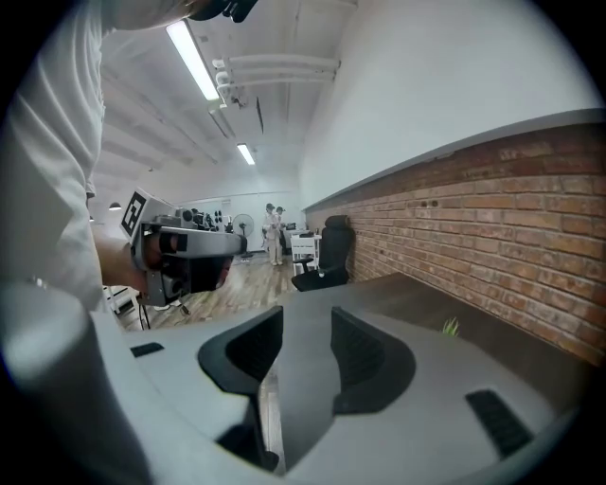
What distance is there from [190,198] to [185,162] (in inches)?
48.50

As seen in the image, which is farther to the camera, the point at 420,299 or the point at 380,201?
the point at 380,201

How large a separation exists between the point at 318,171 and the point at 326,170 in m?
0.434

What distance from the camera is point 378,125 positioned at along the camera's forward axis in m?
0.713

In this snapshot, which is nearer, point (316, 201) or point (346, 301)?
point (346, 301)

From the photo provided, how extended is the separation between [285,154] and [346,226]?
3531 millimetres

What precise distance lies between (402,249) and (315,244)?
145.3cm

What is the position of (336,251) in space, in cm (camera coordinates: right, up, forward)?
(34.8, -15.2, 163.0)

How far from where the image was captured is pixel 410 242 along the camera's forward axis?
30.74 inches

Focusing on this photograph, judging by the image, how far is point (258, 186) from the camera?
442.2cm

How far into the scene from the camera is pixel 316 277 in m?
1.658

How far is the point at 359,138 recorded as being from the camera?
958 mm

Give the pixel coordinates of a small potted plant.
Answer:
[449, 326]

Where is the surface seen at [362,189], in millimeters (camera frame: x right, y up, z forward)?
(531, 464, 1279)

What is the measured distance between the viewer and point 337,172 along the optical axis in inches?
57.90

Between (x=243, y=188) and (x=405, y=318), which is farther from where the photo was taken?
(x=243, y=188)

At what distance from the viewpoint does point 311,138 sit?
2.457m

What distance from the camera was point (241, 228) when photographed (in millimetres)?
4511
